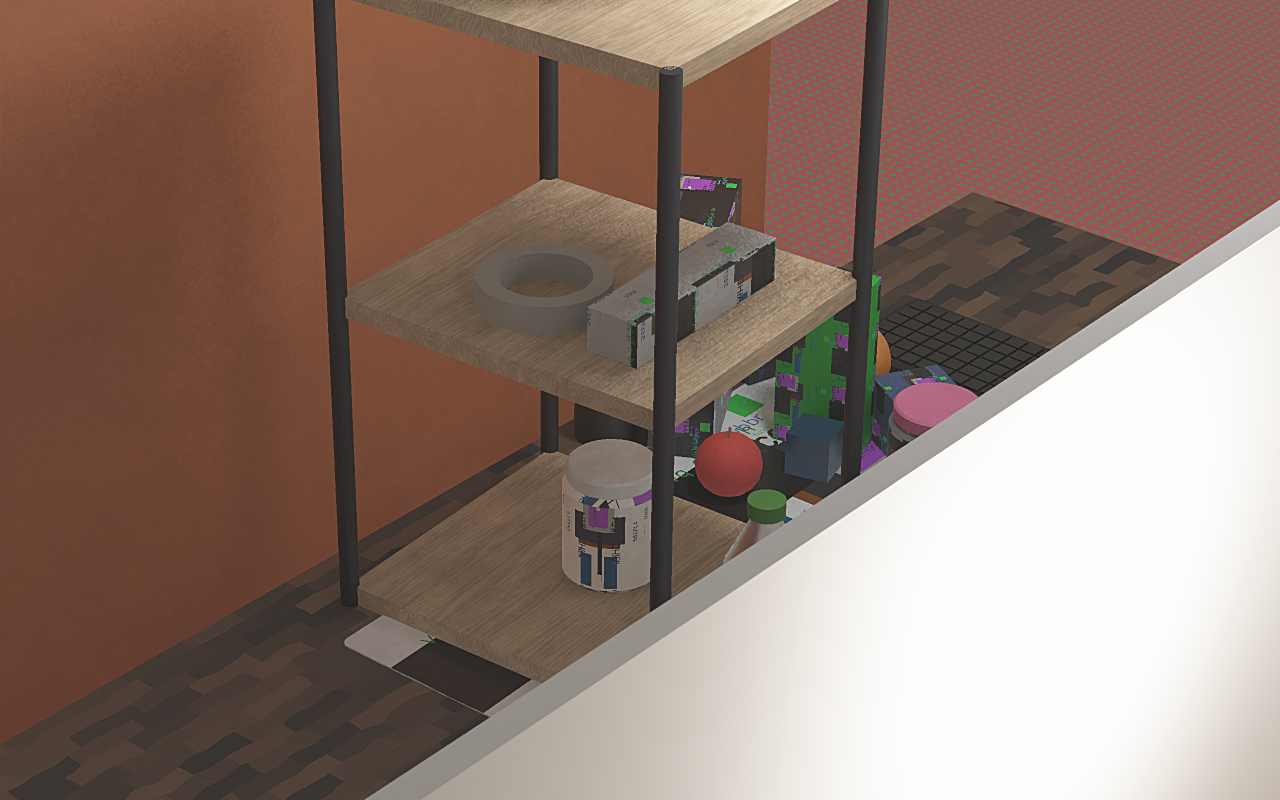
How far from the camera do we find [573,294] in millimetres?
2175

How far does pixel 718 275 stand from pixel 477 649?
0.373 metres

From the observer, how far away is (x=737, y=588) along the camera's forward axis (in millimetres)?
1490

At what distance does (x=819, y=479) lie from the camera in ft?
8.329

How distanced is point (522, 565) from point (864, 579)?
82.1 centimetres

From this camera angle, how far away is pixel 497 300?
2168 mm

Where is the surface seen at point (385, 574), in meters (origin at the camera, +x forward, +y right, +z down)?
(2.368, -0.213, 0.146)

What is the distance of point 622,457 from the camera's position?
7.649 feet

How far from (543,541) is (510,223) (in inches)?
11.01

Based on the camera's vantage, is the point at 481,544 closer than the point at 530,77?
Yes

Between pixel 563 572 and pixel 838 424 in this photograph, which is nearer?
pixel 563 572

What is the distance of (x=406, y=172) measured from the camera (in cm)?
278.4

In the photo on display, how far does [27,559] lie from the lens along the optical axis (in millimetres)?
2556

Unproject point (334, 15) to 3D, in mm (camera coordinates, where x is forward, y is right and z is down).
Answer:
(2102, -227, -286)

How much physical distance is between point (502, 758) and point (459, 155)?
1.531 m

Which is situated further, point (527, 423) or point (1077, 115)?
point (1077, 115)

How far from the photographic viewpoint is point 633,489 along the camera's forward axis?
2299mm
